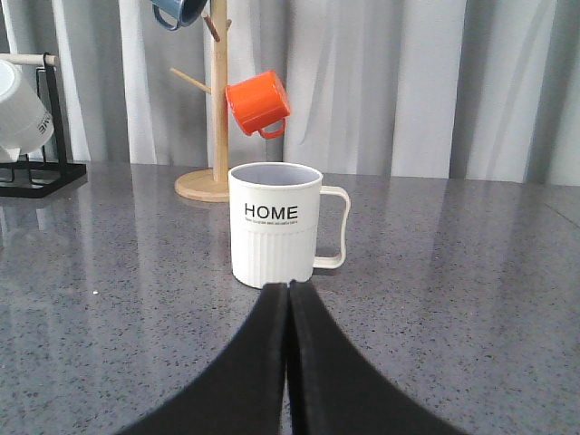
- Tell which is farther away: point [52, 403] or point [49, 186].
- Point [49, 186].
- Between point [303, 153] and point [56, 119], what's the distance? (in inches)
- Straight line: 14.8 in.
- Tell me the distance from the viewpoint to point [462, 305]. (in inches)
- Roughly 14.9 in.
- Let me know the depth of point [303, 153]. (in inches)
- About 29.9 in.
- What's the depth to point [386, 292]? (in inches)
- About 15.5 in from the camera.
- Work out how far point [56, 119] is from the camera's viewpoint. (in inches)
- It's roughly 25.1 in from the lens.
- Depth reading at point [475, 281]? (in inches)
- Somewhere near 16.5 in.
